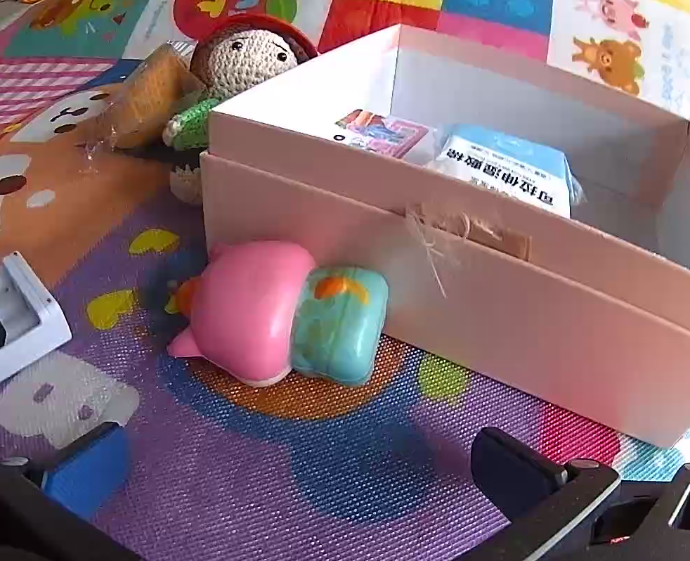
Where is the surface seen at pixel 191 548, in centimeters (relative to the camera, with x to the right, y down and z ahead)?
(-4.0, 7.2, 12.3)

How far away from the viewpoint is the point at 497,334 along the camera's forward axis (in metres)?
0.165

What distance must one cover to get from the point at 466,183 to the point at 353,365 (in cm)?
6.2

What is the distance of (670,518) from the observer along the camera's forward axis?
67 mm

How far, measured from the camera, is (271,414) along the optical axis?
0.160 meters

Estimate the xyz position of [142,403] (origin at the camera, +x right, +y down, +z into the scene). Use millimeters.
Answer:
(-65, 40, 157)

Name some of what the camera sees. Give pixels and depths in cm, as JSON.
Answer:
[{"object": "pink cardboard box", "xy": [537, 282], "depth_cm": 14.8}]

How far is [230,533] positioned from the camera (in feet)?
0.420

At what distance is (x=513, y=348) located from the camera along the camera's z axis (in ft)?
0.543

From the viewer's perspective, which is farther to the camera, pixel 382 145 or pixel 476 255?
pixel 382 145

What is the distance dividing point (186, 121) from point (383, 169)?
140mm

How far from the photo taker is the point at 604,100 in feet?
0.902

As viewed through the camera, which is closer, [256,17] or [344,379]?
[344,379]

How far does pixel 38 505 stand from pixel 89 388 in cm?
10.1

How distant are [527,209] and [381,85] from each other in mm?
199

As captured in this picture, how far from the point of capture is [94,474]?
102 mm

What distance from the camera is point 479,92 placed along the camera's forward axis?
1.004ft
